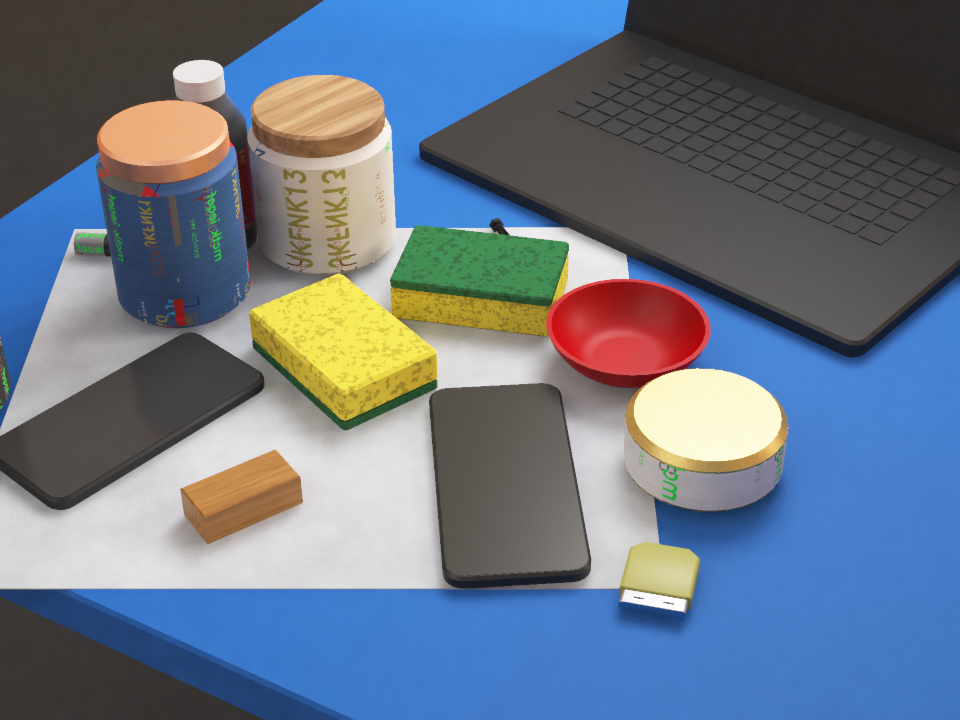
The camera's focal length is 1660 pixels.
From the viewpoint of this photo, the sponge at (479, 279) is 984 millimeters away.
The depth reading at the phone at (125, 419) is 914 millimeters.
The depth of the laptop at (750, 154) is 1130 millimeters.
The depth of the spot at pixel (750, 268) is 1022 millimeters.
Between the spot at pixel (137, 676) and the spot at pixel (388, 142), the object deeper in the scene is the spot at pixel (137, 676).
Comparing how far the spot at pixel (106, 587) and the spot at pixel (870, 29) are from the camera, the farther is the spot at pixel (870, 29).
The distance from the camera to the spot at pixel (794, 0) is 1180 millimeters.
